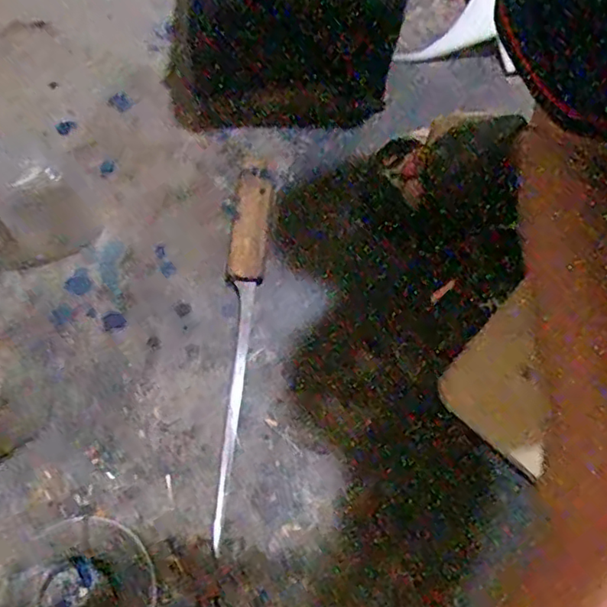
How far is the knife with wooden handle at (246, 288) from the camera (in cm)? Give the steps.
Endpoints: (260, 168), (213, 552)
True size ~ 34.1 cm
Apparent size = sqrt((260 - 213)**2 + (552 - 168)**2) = 387 px
Focal length ~ 600 px
Depth = focal length * true size / apparent size = 600 * 34.1 / 387 = 52.9 cm
